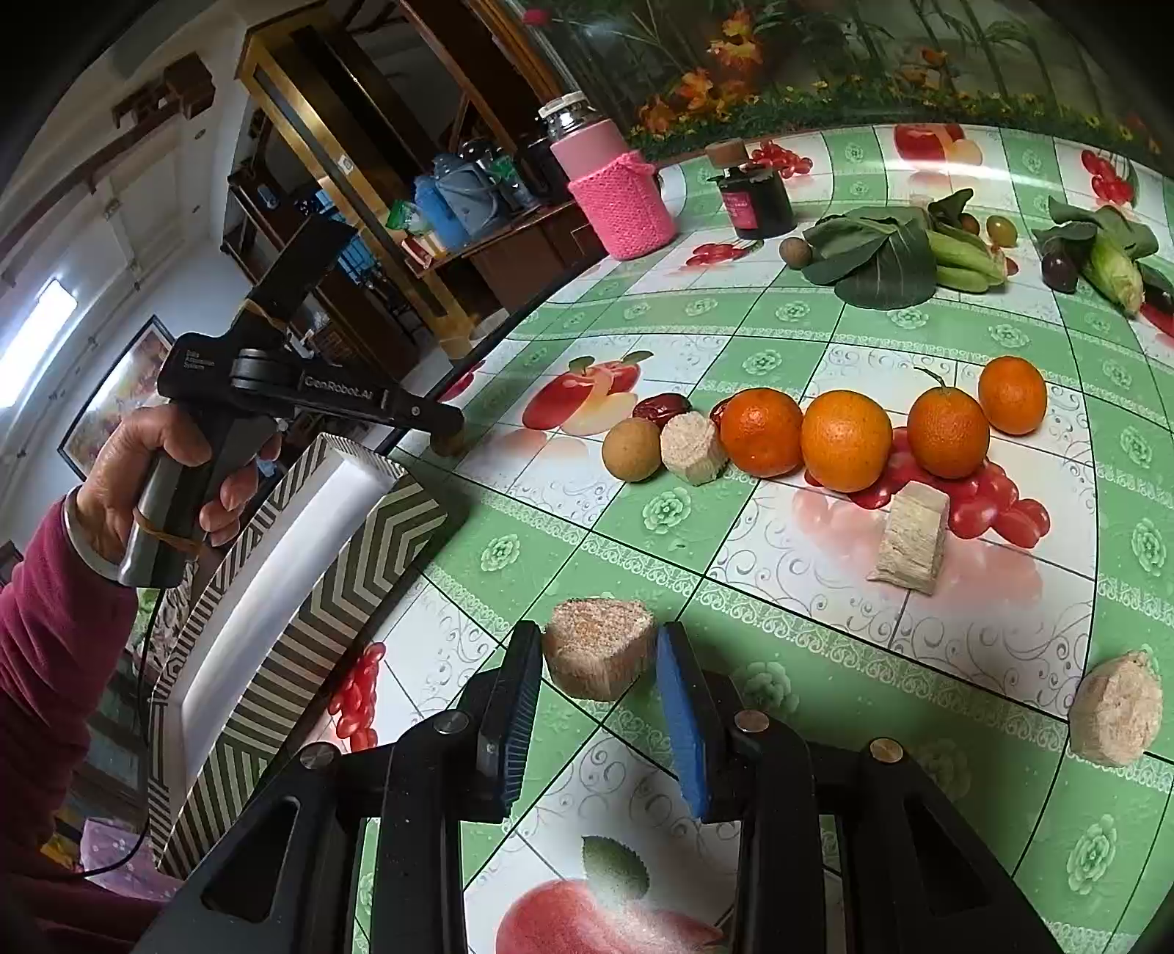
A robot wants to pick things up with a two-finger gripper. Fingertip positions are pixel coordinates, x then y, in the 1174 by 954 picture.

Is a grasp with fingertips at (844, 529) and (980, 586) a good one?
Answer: Yes

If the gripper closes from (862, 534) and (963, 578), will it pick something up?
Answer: Yes

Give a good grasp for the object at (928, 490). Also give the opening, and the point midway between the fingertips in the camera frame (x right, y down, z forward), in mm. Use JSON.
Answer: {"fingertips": [[855, 532], [971, 574]], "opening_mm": 42, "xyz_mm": [97, 9, 111]}

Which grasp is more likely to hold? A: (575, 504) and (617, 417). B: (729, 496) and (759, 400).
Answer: B

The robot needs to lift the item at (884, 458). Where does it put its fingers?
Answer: [[739, 386], [745, 523]]

